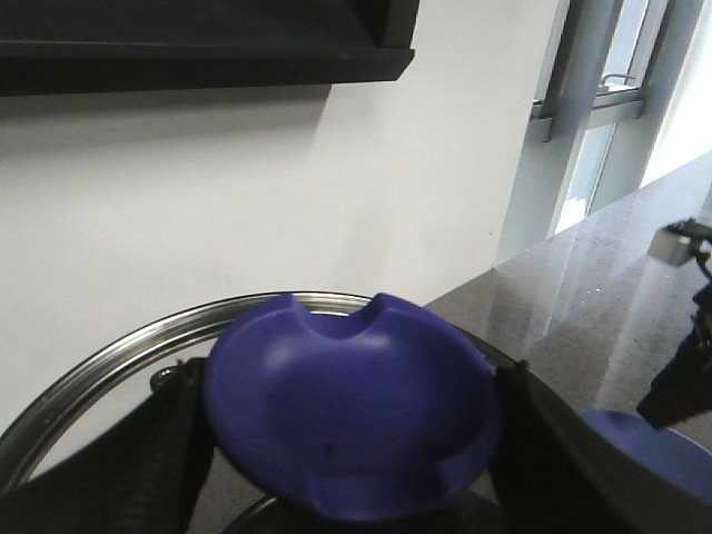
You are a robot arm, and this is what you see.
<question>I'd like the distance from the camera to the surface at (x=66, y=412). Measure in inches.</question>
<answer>Depth: 6.2in.</answer>
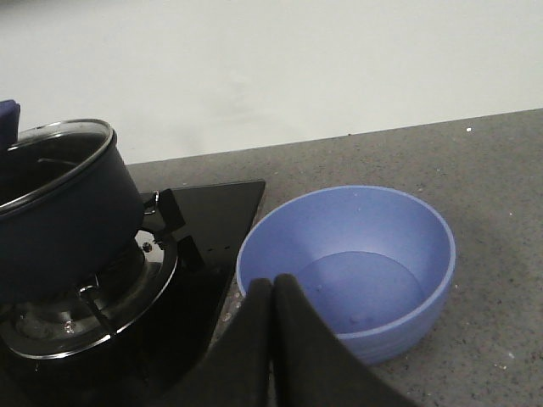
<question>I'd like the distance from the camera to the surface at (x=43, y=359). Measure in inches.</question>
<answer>Depth: 14.0in.</answer>
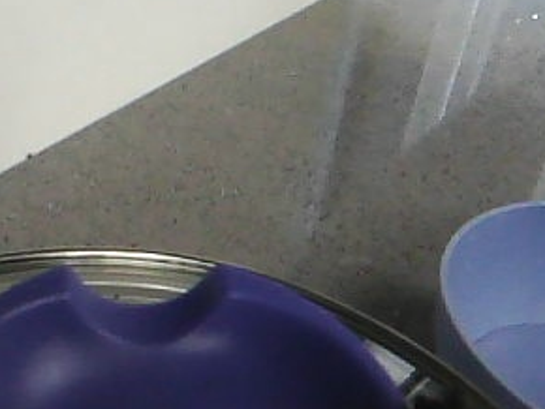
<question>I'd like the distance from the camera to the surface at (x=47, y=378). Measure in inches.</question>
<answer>Depth: 4.3in.</answer>
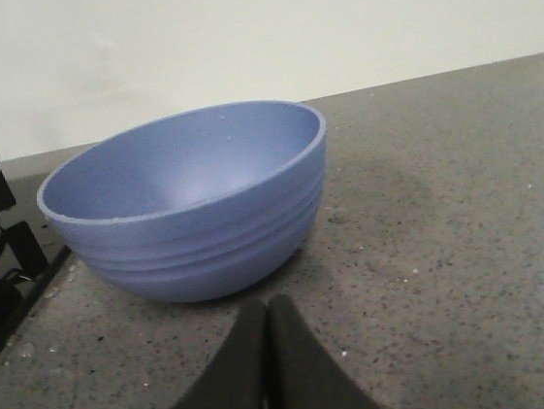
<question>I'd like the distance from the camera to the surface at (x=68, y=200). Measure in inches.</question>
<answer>Depth: 10.1in.</answer>
